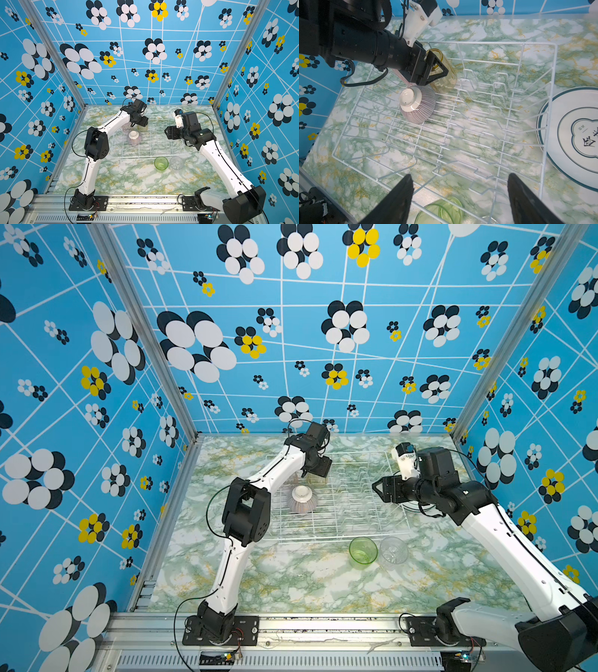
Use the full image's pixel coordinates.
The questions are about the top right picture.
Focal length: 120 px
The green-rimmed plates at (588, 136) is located 11 in from the end effector's fingertips.
